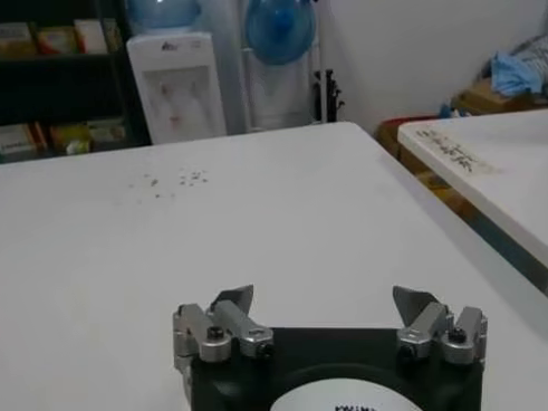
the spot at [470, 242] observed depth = 13 inches.
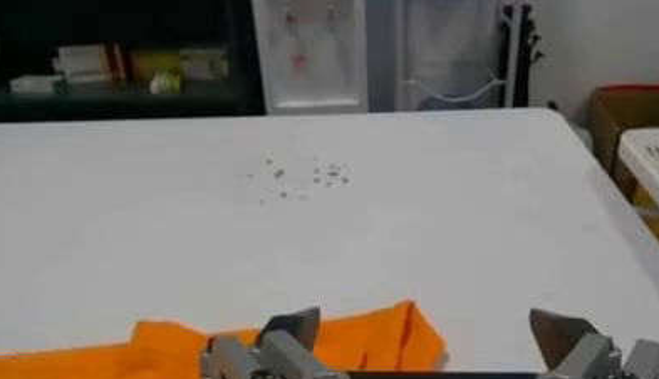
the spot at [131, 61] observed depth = 74 inches.
